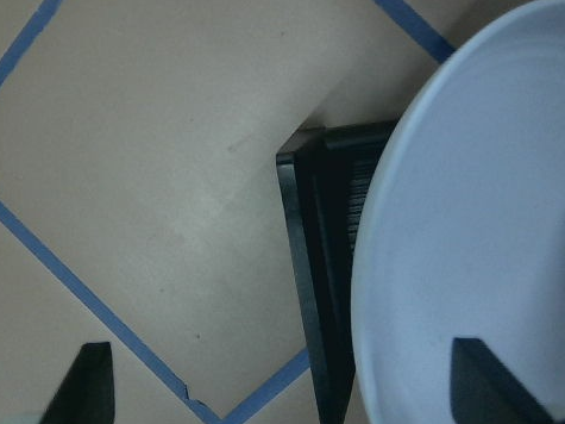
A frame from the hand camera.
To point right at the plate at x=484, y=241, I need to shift 0.085 m to the right and 0.016 m up.
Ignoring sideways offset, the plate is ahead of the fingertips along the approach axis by 0.059 m.
